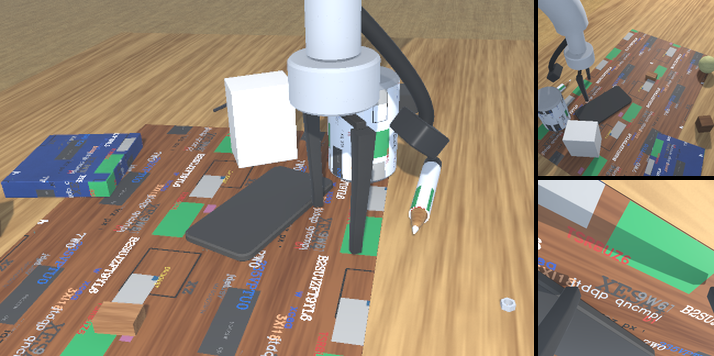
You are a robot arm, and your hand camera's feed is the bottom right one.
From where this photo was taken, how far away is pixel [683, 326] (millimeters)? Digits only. 130
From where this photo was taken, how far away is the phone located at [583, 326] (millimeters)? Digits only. 123
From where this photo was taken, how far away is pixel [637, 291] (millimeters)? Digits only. 108
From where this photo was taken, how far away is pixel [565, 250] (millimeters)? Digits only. 91
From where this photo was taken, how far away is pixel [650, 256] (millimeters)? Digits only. 89
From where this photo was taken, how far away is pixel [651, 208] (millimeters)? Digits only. 74
